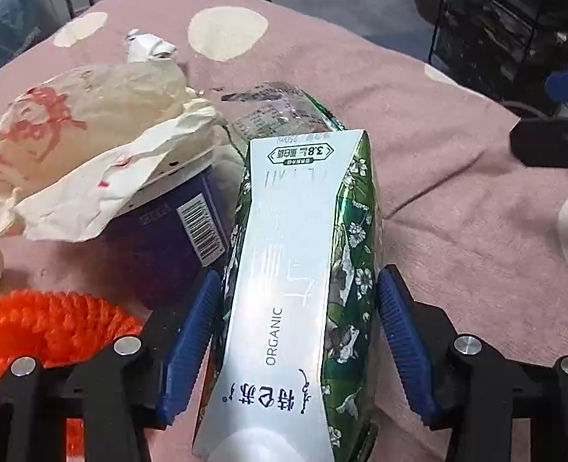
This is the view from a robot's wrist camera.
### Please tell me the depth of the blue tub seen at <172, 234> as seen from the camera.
14.2 cm

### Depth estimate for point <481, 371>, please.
6.8 cm

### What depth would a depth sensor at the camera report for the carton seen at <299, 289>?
10.1 cm

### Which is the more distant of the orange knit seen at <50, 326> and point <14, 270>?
point <14, 270>

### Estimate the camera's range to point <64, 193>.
12.3 cm

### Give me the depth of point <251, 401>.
9.2 cm

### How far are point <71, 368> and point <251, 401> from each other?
4.7 cm

